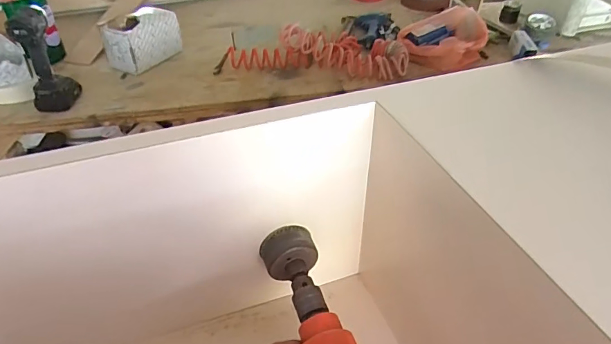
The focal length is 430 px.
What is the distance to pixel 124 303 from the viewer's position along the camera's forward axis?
1.709 ft

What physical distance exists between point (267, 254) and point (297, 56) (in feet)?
2.769

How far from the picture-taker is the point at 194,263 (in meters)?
0.530

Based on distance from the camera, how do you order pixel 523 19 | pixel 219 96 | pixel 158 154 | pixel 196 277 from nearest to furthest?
pixel 158 154, pixel 196 277, pixel 219 96, pixel 523 19

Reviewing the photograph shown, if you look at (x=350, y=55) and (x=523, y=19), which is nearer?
(x=350, y=55)

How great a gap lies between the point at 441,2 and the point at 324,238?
1267 millimetres

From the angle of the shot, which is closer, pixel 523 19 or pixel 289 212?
pixel 289 212

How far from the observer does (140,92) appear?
3.723 feet

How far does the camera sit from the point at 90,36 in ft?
4.316

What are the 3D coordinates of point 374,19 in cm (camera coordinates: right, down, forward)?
(21.4, -47.7, 136.1)

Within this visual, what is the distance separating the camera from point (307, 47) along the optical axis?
1.193 meters

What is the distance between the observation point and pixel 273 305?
559 millimetres

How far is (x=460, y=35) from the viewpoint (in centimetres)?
127.9

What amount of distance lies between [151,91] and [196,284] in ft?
2.467

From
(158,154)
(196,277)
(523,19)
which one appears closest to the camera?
(158,154)

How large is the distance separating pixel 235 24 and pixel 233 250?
3.684ft

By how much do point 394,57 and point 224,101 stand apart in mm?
463

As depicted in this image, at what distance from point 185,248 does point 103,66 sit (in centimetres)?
92.0

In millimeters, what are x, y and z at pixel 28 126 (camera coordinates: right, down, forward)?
(-645, -107, 1012)

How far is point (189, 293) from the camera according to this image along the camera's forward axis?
1.754 feet

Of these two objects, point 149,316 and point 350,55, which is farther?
point 350,55

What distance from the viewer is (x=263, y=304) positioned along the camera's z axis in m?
0.558

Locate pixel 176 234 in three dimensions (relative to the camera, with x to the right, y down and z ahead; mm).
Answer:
(-154, 75, 520)
